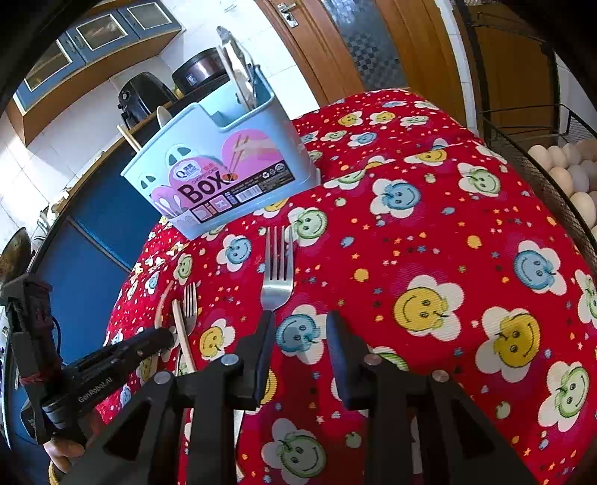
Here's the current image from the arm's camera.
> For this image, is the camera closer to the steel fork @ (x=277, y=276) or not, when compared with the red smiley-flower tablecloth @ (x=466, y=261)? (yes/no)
no
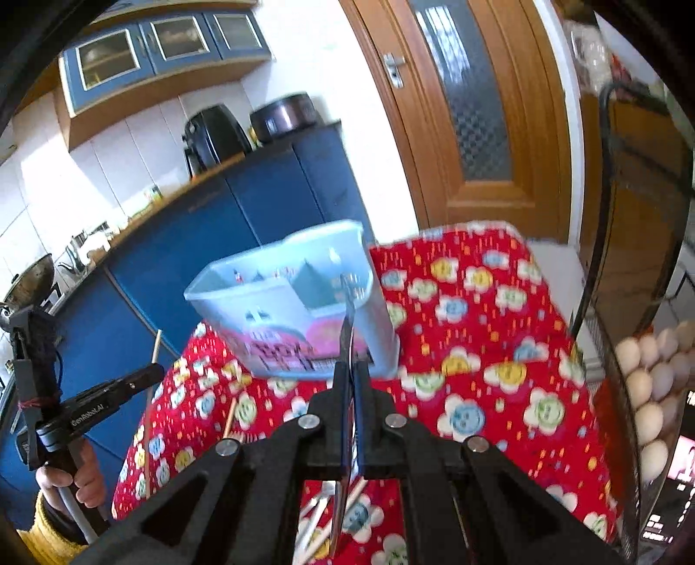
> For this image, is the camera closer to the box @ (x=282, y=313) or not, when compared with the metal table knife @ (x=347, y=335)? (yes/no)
no
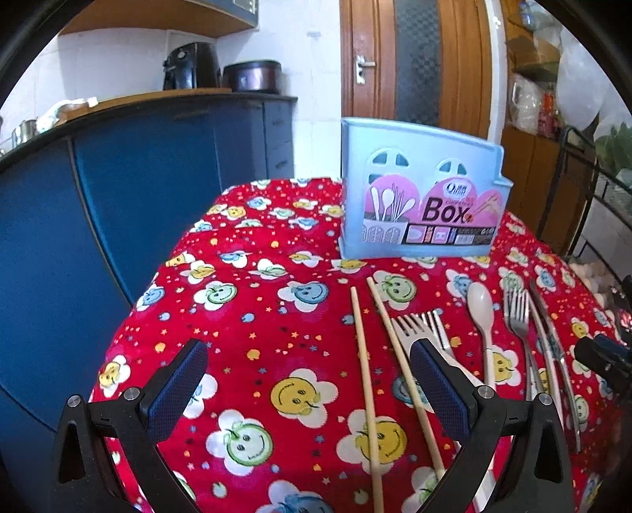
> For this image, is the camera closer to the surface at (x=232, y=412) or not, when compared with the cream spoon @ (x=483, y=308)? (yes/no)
yes
